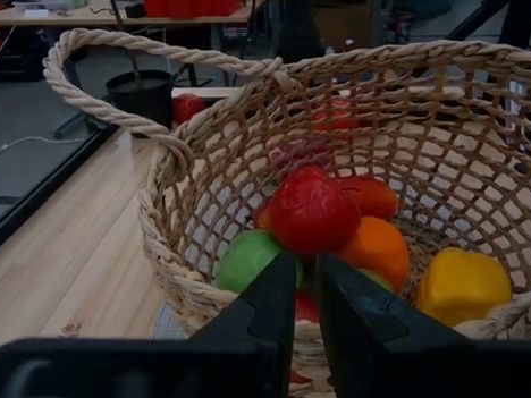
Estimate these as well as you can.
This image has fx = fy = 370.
**Question:** Find the offset of the handle seen at (82, 37) from the fingertip point, expressed in the gripper frame.
**Answer:** left: 5.9 inches, up: 3.2 inches, forward: 7.5 inches

**Question:** Tell me which is closer to the gripper: the yellow pepper or the basket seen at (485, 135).
**Answer:** the yellow pepper

**Question:** What is the Euclidean distance from the gripper fingertips to the green apple seen at (253, 250)?
**Answer:** 8.2 inches

